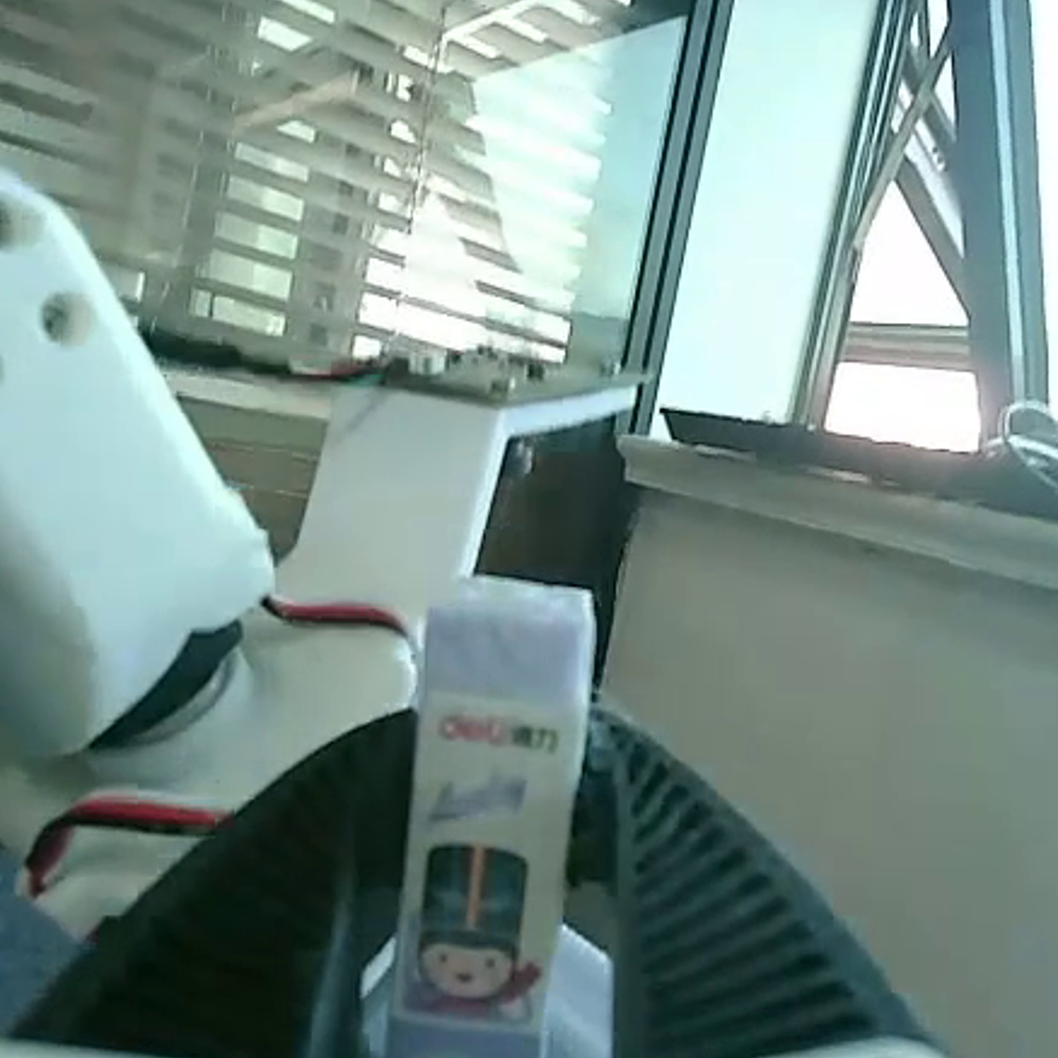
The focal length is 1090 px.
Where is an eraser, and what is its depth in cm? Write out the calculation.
Position in the image: (489, 844)
Endpoints: (408, 840), (567, 854)
Apparent span = √((567 - 408)² + (854 - 840)²) = 160 px
True span ≈ 1.6 cm
Depth = focal length · true span / apparent span = 1090 · 1.6 / 160 = 10.9 cm
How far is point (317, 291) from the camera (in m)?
0.709
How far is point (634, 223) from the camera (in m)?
0.818
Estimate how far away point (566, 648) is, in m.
0.110
